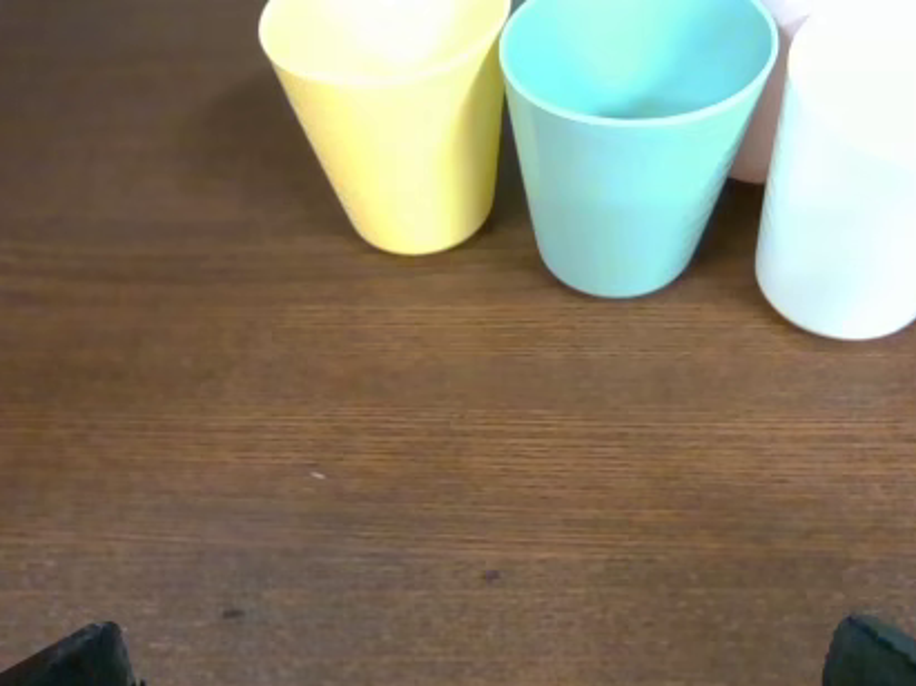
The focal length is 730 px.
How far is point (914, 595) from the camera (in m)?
0.20
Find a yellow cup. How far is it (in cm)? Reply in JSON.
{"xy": [424, 190], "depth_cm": 24.6}
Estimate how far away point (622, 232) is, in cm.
22.3
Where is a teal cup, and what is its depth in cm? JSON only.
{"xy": [636, 74], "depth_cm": 24.6}
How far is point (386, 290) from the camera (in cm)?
27.3
